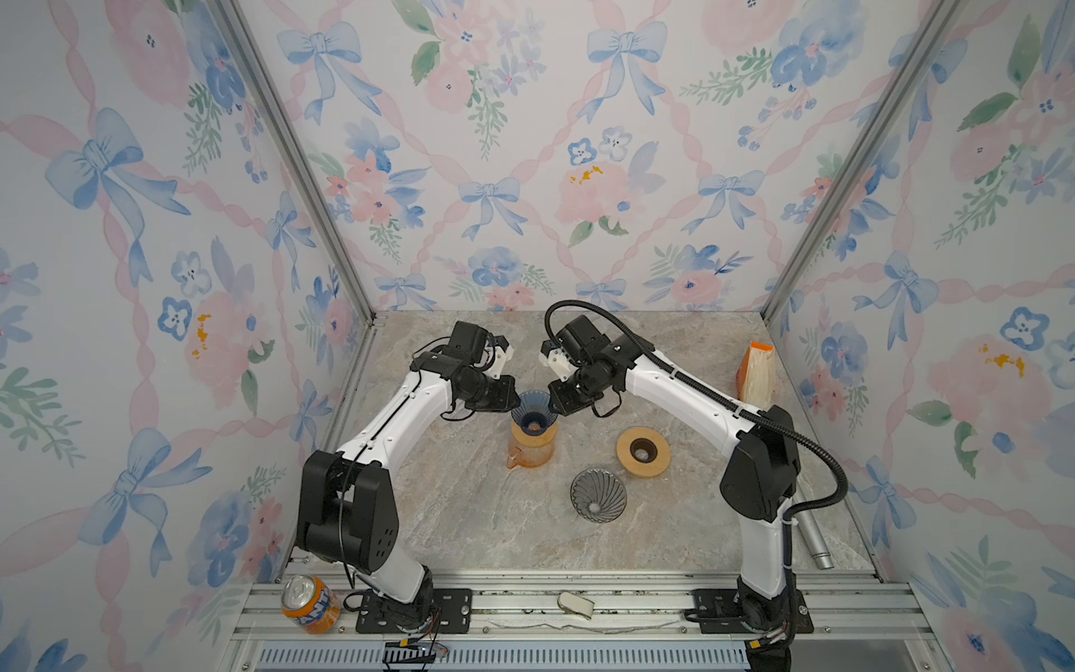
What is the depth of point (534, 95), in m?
0.831
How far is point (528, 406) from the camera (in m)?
0.873
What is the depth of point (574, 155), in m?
0.919
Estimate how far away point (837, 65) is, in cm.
78.7
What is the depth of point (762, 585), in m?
0.629
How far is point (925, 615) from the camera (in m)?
0.753
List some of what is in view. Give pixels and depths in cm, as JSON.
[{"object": "blue ribbed dripper", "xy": [533, 416], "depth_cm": 89.8}, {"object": "orange soda can", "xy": [307, 600], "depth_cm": 66.8}, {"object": "white small block on rail", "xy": [577, 603], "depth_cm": 74.1}, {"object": "silver microphone", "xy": [824, 561], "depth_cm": 79.5}, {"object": "orange glass carafe", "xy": [526, 452], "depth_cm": 93.8}, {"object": "grey ribbed glass dripper", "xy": [598, 495], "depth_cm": 85.7}]
